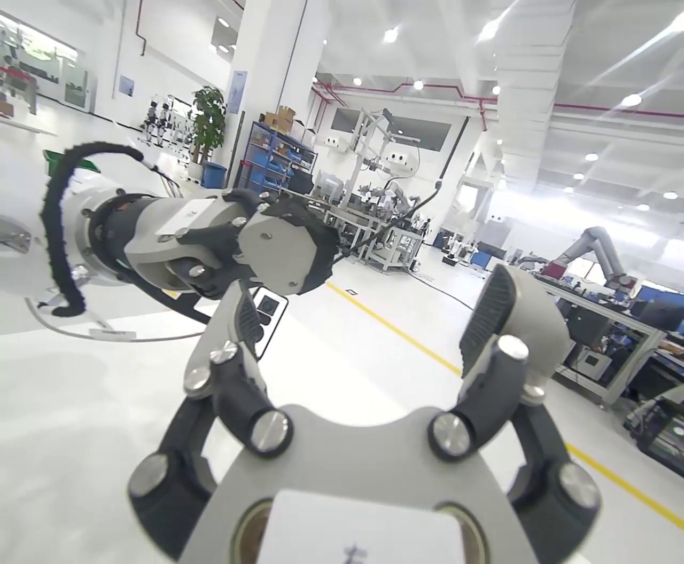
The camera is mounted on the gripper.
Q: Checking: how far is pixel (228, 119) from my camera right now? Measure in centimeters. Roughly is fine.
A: around 461 centimeters
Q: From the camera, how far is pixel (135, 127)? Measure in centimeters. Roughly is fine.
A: around 511 centimeters
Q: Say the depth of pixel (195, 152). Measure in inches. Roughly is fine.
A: around 184 inches
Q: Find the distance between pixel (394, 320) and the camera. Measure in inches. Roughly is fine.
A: around 100 inches
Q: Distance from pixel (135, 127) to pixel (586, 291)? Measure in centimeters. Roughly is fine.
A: around 852 centimeters
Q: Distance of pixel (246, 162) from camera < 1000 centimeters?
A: yes
